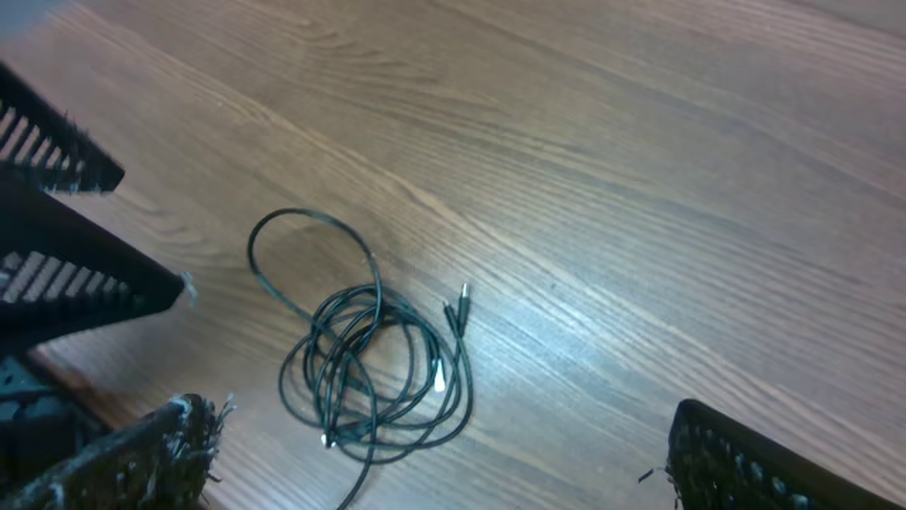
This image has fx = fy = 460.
For the fingertips to be even with the coil at x=371, y=371, the arm must advance 282 mm.
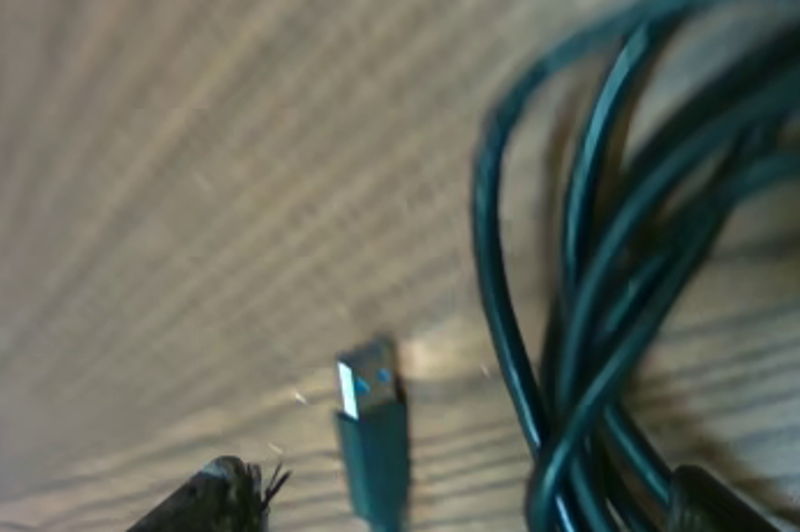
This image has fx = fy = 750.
For the fingertips to be even with the small silver-tipped plug at x=371, y=419, the arm must advance 63 mm.
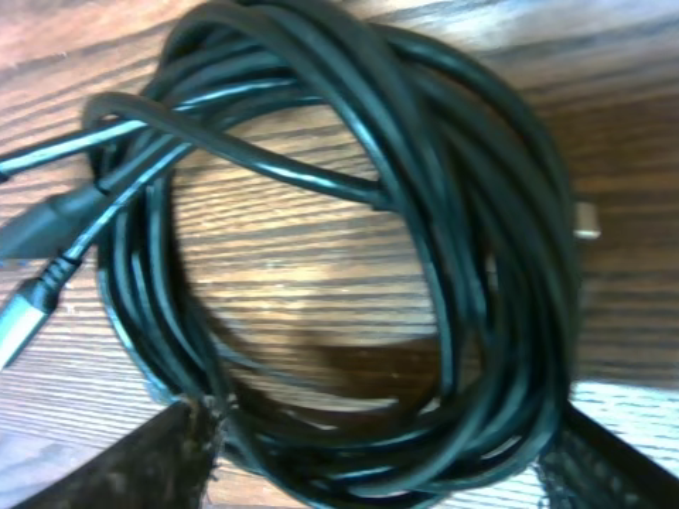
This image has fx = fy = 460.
For the fingertips to be even with the coil at x=480, y=212, the arm must advance 7 mm.
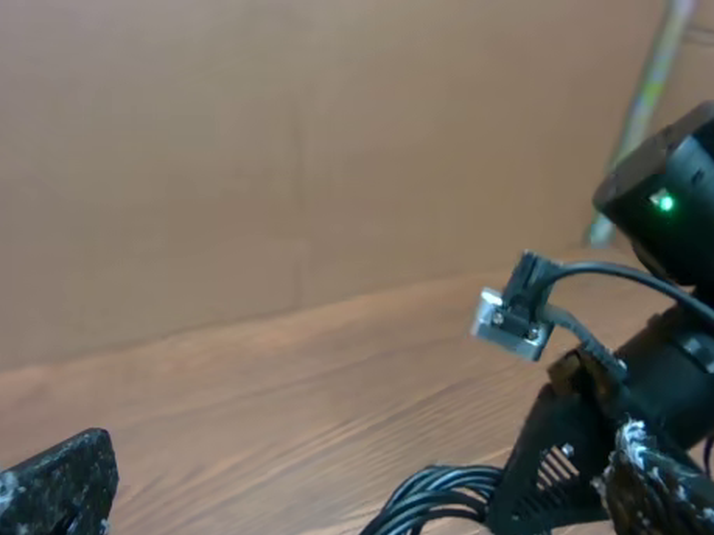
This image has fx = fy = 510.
For the fingertips to be even with the coil at x=437, y=506, the arm must advance 119 mm.
